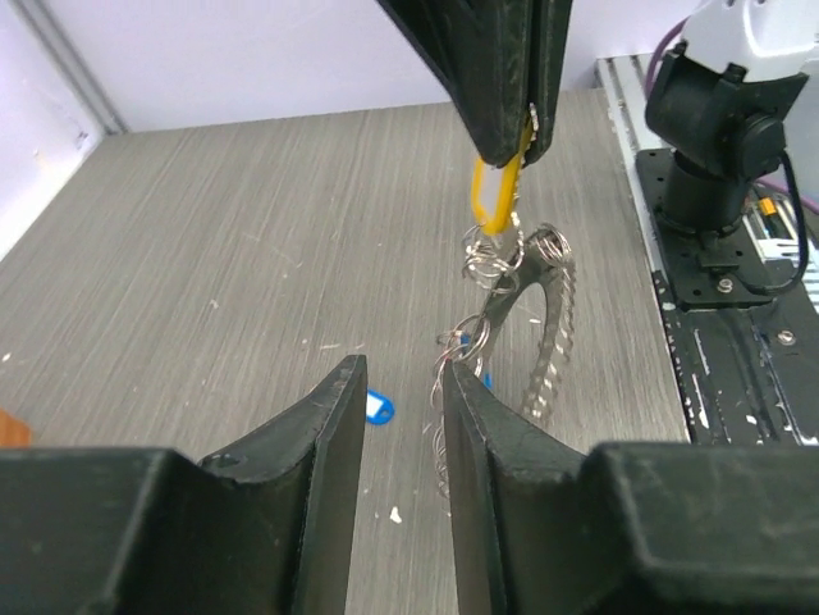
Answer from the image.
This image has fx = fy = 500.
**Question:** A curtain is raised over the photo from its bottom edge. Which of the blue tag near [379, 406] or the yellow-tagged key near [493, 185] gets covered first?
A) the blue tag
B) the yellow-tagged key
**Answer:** A

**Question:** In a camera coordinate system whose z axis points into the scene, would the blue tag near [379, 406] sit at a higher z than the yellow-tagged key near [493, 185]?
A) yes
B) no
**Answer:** A

